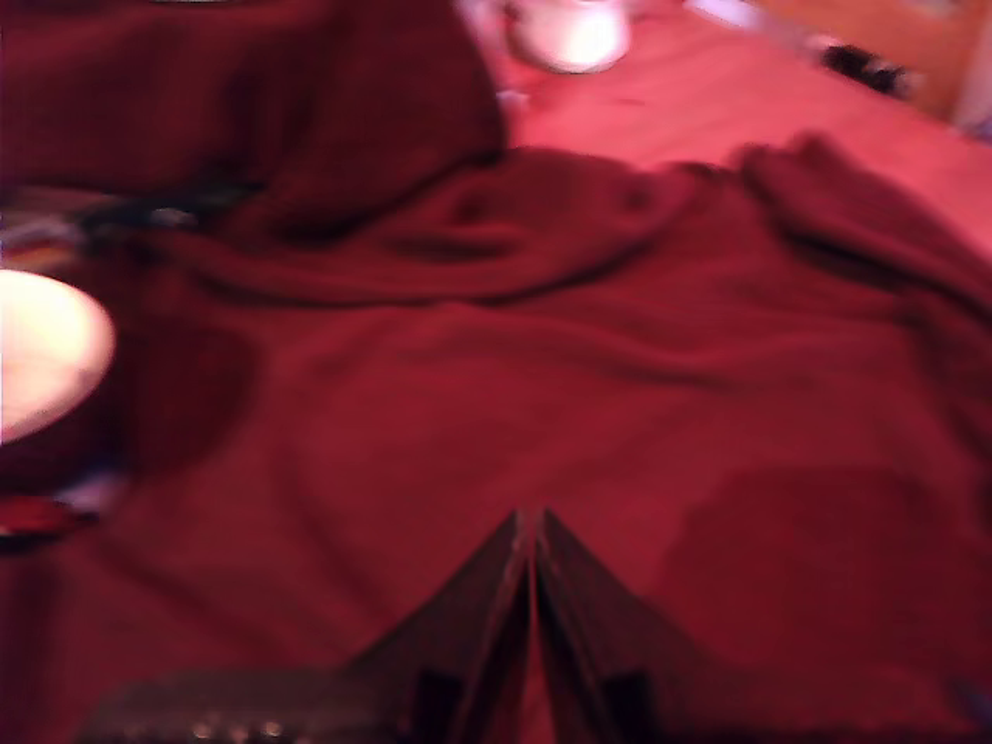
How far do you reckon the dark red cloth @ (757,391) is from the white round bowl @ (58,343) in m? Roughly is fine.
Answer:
0.31 m
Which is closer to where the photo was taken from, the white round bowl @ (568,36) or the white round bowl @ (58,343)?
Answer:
The white round bowl @ (58,343)
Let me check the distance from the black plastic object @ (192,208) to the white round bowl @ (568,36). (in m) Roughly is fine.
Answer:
0.35 m
